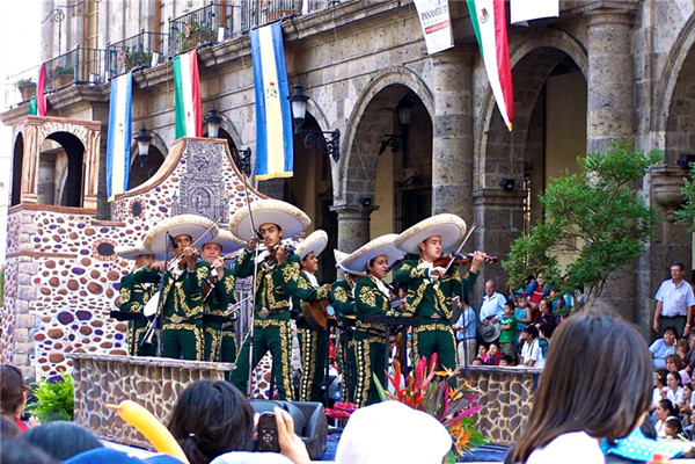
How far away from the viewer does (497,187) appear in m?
19.1

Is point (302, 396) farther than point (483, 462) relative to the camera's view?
Yes

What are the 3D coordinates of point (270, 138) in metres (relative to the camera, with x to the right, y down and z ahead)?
(-1.16, -1.41, 21.70)

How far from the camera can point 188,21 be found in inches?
1064

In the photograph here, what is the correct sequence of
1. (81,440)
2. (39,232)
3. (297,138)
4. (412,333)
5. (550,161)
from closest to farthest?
(81,440)
(412,333)
(39,232)
(550,161)
(297,138)

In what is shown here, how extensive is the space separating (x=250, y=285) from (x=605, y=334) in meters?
14.4

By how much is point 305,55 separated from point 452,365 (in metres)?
12.4

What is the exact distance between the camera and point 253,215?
12609 mm

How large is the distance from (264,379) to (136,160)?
45.5ft

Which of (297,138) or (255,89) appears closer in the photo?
(255,89)

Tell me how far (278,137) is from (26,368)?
19.1 feet

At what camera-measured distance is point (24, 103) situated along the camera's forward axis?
34.2 meters

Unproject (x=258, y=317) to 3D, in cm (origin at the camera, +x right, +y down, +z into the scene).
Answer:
(-75, 72, 1215)

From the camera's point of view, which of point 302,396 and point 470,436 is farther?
point 302,396

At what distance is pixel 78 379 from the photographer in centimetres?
1193

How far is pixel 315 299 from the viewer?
40.3ft

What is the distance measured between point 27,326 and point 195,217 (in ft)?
14.5

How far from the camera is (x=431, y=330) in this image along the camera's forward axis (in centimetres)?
1153

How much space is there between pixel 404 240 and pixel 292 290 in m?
1.03

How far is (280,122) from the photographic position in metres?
21.7

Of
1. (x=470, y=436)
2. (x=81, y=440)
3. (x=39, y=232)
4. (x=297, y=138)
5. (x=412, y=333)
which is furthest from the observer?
(x=297, y=138)

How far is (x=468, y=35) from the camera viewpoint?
1833cm

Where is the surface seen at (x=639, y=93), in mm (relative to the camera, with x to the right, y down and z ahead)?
(3332, -1577, 16375)
